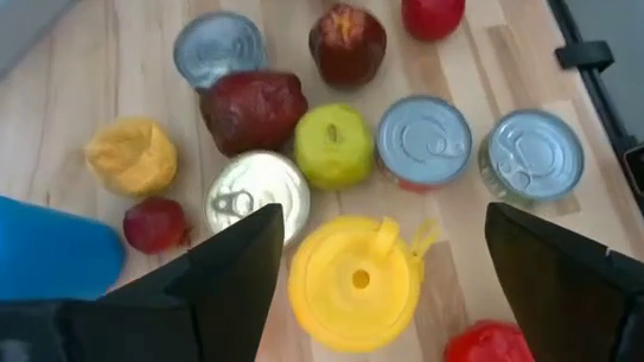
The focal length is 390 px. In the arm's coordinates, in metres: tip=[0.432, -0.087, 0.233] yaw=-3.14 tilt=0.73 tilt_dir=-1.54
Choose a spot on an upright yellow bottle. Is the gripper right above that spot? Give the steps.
Upright yellow bottle: pixel (355, 283)
Spot straight below the gripper: (381, 249)
Gap right in the picture ~ -0.012 m
Gap up in the picture ~ -0.014 m
Picture right, in the arm's axes = (cos(yaw), sin(yaw)) = (cos(-3.14), sin(-3.14)) = (-1.000, -0.002)
Picture up, in the arm's axes = (-sin(yaw), cos(yaw)) = (0.002, -1.000)
Move = gap right * picture right + gap up * picture up = -0.012 * (-1.000, -0.002) + (-0.014) * (0.002, -1.000) = (0.012, 0.014) m
Goal = tip + move = (0.432, -0.087) + (0.012, 0.014) = (0.444, -0.073) m
Length of the move = sqrt(0.012**2 + 0.014**2) = 0.018 m
Lined up (within 0.02 m)? 0.018 < 0.02, so yes
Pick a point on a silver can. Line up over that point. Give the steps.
Silver can: pixel (255, 192)
Spot straight below the gripper: (381, 249)
Gap right in the picture ~ -0.098 m
Gap up in the picture ~ 0.065 m
Picture right, in the arm's axes = (cos(yaw), sin(yaw)) = (cos(-3.14), sin(-3.14)) = (-1.000, -0.002)
Picture up, in the arm's axes = (-sin(yaw), cos(yaw)) = (0.002, -1.000)
Move = gap right * picture right + gap up * picture up = -0.098 * (-1.000, -0.002) + 0.065 * (0.002, -1.000) = (0.098, -0.065) m
Goal = tip + move = (0.432, -0.087) + (0.098, -0.065) = (0.530, -0.152) m
Length of the move = sqrt(0.098**2 + (-0.065)**2) = 0.118 m
Lined up before the move (within 0.02 m)? 0.118 >= 0.02, so no
